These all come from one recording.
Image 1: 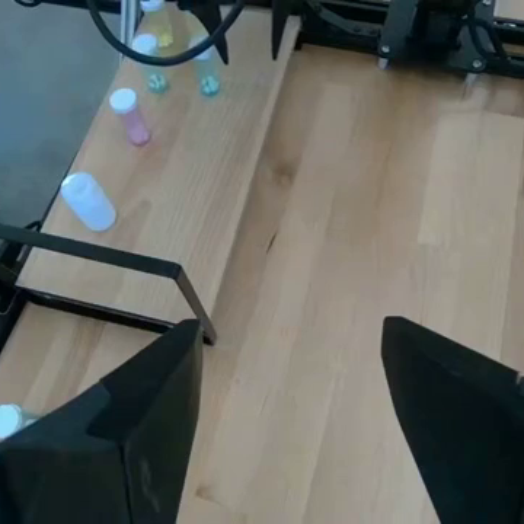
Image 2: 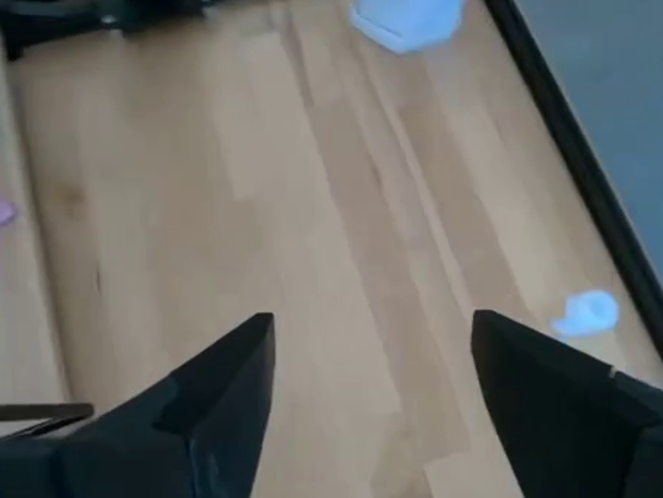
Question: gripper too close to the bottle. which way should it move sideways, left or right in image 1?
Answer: right

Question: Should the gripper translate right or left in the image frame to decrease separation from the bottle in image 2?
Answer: right

